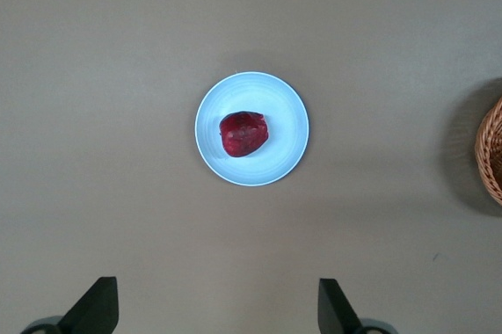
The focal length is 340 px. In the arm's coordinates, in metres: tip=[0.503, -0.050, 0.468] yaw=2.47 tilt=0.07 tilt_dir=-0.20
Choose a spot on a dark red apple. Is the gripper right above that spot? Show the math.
Dark red apple: pixel (243, 128)
Spot straight below the gripper: (250, 173)
Error right in the picture ≈ -0.009 m
Error up in the picture ≈ 0.080 m
Picture right, in the arm's axes = (cos(yaw), sin(yaw)) = (cos(2.47), sin(2.47)) = (-0.783, 0.622)
Picture up, in the arm's axes = (-sin(yaw), cos(yaw)) = (-0.622, -0.783)
Move = error right × picture right + error up × picture up = -0.009 × (-0.783, 0.622) + 0.080 × (-0.622, -0.783) = (-0.043, -0.068) m
Target = tip + move = (0.503, -0.050) + (-0.043, -0.068) = (0.460, -0.118) m
Length of the move = √((-0.043)² + (-0.068)²) = 0.080 m
Lined up (within 0.02 m)? 0.080 ≥ 0.02, so no
